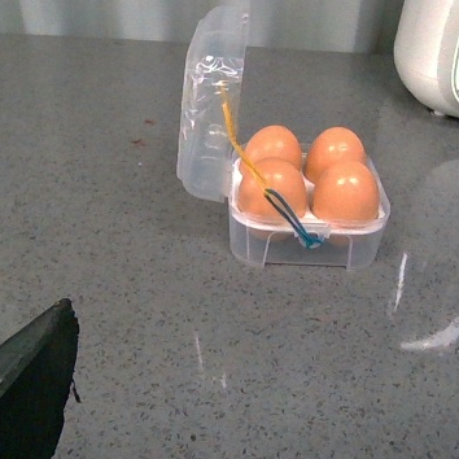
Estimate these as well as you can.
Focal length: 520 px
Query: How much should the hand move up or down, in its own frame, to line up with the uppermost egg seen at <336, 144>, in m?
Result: Down 0.068m.
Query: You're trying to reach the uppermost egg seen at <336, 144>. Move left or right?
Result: Right.
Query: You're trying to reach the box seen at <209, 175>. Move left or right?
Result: Left.
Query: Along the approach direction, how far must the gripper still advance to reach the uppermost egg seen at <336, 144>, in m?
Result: Approx. 0.248m.
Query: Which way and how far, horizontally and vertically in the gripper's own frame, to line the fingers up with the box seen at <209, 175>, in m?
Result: Left 0.027m; down 0.065m.
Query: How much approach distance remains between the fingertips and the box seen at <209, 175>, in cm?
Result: Approx. 19.6cm.
